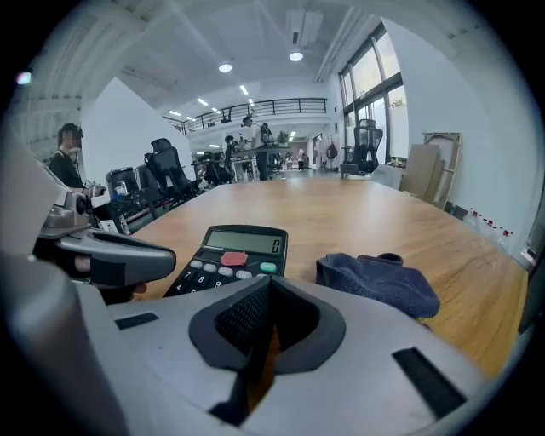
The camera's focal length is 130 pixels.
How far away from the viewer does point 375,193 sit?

From where the picture was taken, point 375,193 is about 42.1 cm away.

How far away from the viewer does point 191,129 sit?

From where the picture was taken, point 191,129 is about 516.6 cm away.

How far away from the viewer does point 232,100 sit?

From where the picture was taken, point 232,100 is about 465.2 cm away.

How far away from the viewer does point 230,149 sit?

From where the picture was taken, point 230,149 is about 229.3 cm away.

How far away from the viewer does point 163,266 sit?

From where the picture was taken, point 163,266 is about 9.3 cm away.

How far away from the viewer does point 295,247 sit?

From where the picture was taken, point 295,247 is about 19.2 cm away.

